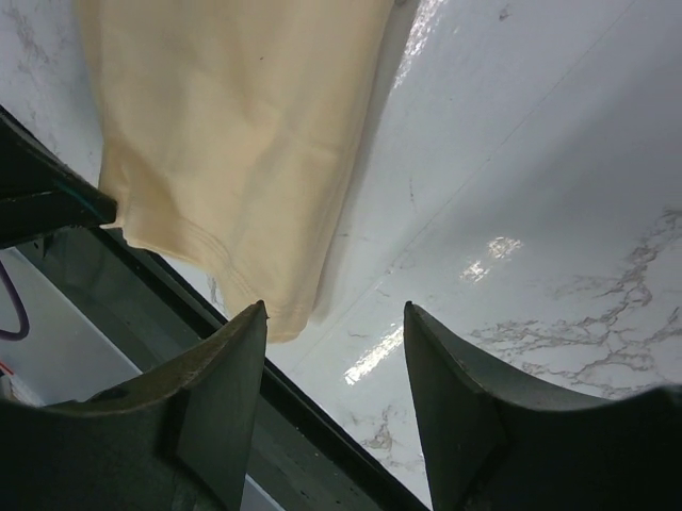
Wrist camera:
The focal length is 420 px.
farther from camera: the surface at (x=142, y=64) or the surface at (x=501, y=185)? Return JSON. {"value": "surface at (x=142, y=64)"}
How far is the surface at (x=491, y=116) away from the surface at (x=268, y=290) (inches)? Return JSON. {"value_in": 4.8}
Estimate the distance that separates the surface at (x=142, y=64) and the surface at (x=79, y=161). Measure in inches. Return JSON. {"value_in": 4.9}
What's the z-distance of the surface at (x=491, y=116) from the camera (inches)? Return JSON. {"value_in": 5.7}
